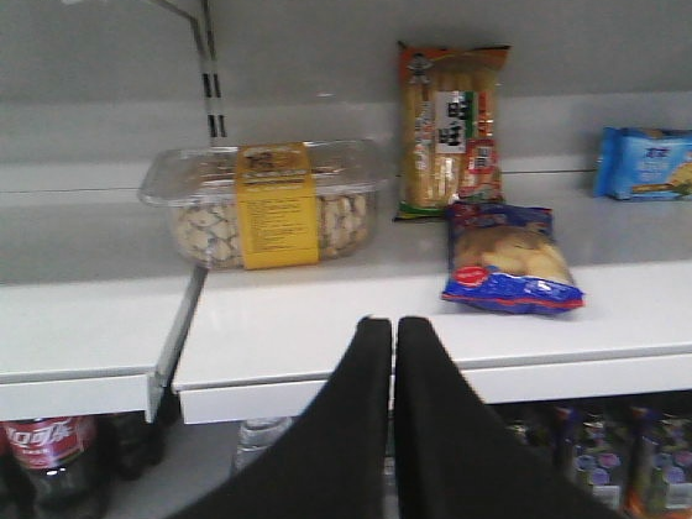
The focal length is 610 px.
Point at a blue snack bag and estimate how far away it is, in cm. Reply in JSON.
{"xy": [509, 268], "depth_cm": 53.8}
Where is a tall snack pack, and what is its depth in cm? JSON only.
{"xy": [449, 85], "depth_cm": 70.9}
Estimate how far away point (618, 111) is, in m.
0.798
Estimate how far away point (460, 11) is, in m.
0.729
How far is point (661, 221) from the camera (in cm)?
71.0
